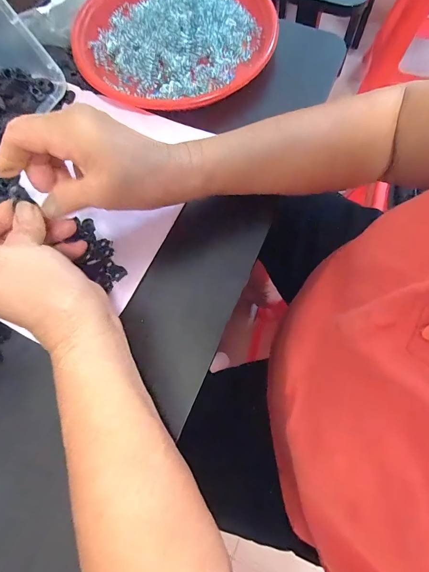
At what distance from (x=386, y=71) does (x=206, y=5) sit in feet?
4.620

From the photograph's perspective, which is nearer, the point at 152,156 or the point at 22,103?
the point at 152,156

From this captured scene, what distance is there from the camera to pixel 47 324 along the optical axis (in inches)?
8.45

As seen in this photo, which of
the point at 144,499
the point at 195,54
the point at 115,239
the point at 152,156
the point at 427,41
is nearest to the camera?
the point at 144,499

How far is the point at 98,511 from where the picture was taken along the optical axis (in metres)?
0.204

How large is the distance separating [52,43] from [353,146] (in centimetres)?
38.5

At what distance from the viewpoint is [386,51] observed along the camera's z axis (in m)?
1.187

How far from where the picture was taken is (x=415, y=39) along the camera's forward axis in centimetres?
105.2

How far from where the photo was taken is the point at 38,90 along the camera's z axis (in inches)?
13.01

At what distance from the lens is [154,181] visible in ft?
0.754

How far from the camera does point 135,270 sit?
0.309 m

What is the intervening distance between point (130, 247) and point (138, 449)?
0.572 ft

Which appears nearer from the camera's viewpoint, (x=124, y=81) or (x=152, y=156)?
(x=152, y=156)

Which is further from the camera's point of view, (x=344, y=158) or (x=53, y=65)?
(x=53, y=65)

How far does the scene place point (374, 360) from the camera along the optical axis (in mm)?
197

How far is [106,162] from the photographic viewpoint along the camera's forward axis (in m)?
0.209

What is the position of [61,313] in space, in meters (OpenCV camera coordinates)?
(-0.096, 0.015, 0.212)

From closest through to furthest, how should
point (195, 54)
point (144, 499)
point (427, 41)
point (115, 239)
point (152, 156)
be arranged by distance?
point (144, 499) < point (152, 156) < point (115, 239) < point (195, 54) < point (427, 41)

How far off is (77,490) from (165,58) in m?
0.409

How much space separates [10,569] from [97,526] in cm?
20.8

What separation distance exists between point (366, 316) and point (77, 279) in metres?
0.202

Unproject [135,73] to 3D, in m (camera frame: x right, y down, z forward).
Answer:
(-0.091, -0.250, 0.350)

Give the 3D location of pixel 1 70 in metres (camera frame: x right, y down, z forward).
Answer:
(-0.230, -0.237, 0.335)
